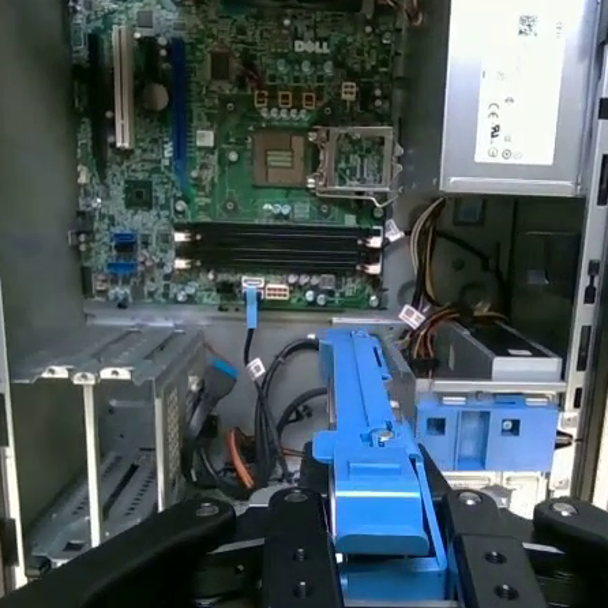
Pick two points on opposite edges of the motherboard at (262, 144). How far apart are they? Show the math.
True size ~ 24.5 cm
Endpoints: (78, 144), (397, 144)
Size in the image = 397 - 78 = 319 px
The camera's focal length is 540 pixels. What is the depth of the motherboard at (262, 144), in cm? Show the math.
Distance from the camera = focal length * true size / size in the image = 540 * 24.5 / 319 = 41.5 cm
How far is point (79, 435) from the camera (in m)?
0.442
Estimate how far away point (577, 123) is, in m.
0.286
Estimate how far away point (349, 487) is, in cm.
12.0
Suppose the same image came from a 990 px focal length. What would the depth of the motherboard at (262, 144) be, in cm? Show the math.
Distance from the camera = focal length * true size / size in the image = 990 * 24.5 / 319 = 76.0 cm
